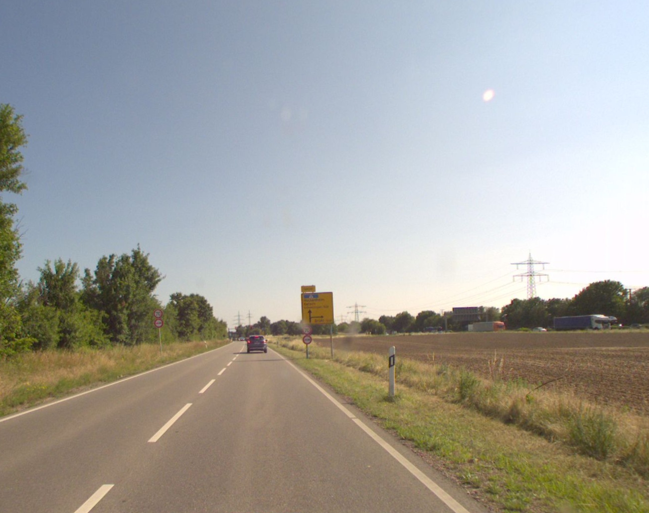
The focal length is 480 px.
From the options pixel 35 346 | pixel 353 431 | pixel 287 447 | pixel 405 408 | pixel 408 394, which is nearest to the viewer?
pixel 287 447

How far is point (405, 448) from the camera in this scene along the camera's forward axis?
618cm

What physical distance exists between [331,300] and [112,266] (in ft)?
56.6

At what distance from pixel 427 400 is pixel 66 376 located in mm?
10849

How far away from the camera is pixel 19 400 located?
1037cm

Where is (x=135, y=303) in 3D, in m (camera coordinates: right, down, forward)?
(-12.93, 3.04, 31.19)

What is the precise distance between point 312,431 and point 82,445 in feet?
11.2

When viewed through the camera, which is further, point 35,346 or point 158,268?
point 158,268

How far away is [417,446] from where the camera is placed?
641 cm

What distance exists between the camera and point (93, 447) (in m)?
6.01

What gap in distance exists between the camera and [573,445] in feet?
21.7

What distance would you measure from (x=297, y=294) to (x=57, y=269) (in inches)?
568

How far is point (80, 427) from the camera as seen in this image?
7378 mm

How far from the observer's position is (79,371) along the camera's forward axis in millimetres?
16143

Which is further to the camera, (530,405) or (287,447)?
(530,405)

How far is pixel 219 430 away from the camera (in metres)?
7.24

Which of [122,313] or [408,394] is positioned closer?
[408,394]

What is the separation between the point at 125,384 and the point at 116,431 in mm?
8216

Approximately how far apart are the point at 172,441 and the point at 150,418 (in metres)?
2.28

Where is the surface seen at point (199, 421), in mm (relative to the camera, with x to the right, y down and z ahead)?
(-2239, 2864, 8040)

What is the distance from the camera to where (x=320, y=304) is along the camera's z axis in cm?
3097

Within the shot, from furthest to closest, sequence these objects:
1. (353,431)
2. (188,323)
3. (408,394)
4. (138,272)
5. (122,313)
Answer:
(188,323), (138,272), (122,313), (408,394), (353,431)

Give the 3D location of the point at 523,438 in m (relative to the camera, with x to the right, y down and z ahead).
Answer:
(2.75, 2.56, 7.00)
